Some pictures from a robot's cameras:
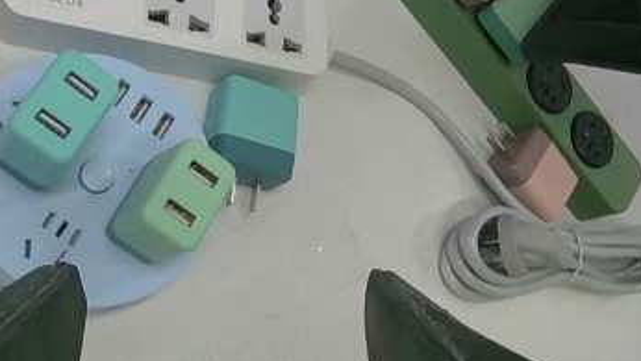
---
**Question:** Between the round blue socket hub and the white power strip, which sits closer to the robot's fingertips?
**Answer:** the round blue socket hub

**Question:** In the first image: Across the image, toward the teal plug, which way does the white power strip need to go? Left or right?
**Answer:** left

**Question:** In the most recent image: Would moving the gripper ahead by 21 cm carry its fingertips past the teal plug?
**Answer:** yes

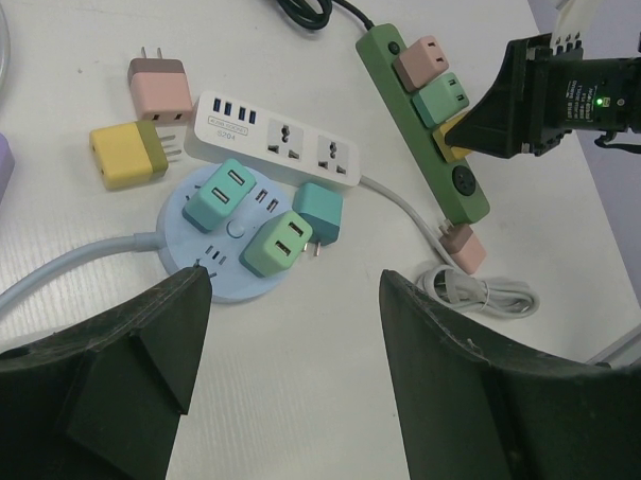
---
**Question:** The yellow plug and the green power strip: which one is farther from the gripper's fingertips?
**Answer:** the green power strip

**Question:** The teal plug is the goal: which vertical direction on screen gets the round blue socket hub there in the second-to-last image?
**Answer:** up

